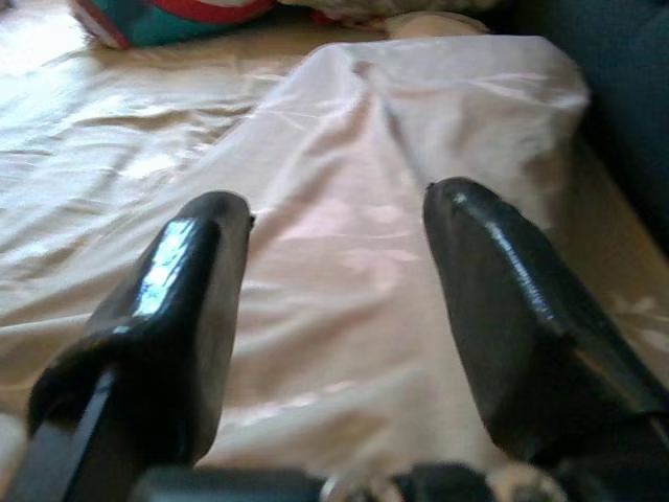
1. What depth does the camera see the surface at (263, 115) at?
about 48.3 centimeters
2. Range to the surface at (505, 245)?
about 6.6 centimeters
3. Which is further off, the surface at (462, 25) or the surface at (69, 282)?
the surface at (462, 25)
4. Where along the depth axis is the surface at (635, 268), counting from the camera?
about 39.9 centimeters
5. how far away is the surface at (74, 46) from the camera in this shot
about 90.3 centimeters
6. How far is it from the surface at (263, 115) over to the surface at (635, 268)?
about 41.4 centimeters
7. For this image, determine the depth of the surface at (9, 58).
about 88.8 centimeters
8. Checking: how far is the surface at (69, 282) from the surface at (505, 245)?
about 32.2 centimeters
